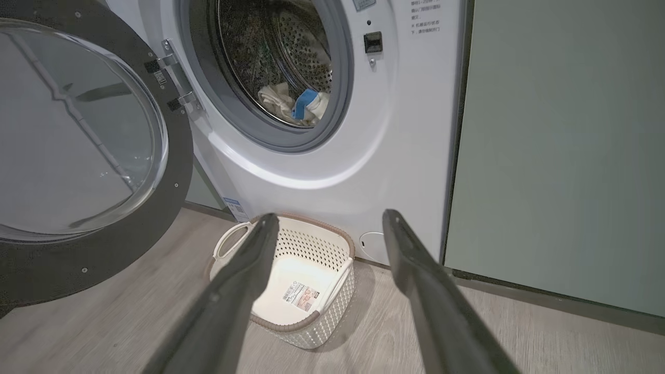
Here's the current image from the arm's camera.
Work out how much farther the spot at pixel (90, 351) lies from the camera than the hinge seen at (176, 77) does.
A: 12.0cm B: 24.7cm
A
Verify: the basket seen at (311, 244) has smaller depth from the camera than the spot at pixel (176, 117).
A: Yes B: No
B
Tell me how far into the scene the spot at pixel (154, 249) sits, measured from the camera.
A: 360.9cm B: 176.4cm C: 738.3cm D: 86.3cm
D
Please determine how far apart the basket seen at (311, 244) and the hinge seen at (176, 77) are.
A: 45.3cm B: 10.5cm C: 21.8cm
A
